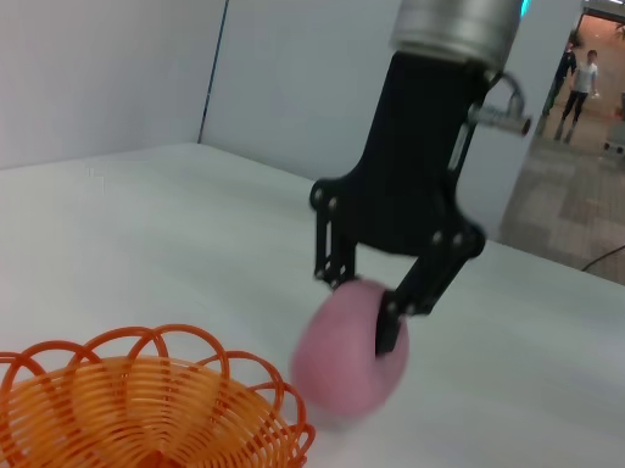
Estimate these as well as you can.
i need the depth for pixel (491,302)
Give it in inches. Roughly 23.8 inches from the viewpoint.
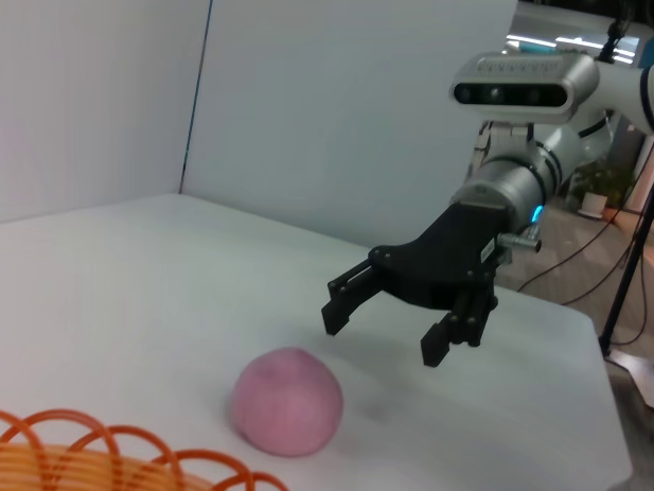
i need the depth for pixel (558,383)
Give it in inches. Roughly 20.6 inches from the viewpoint.
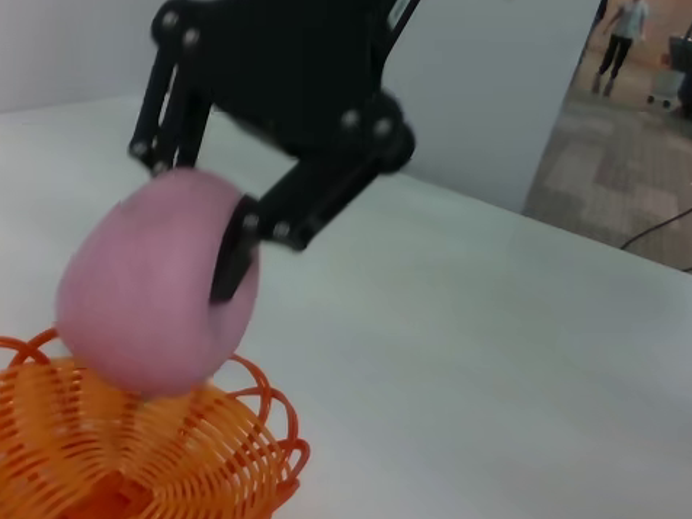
i need the depth for pixel (64,495)
Give it in inches. Roughly 11.1 inches from the viewpoint.
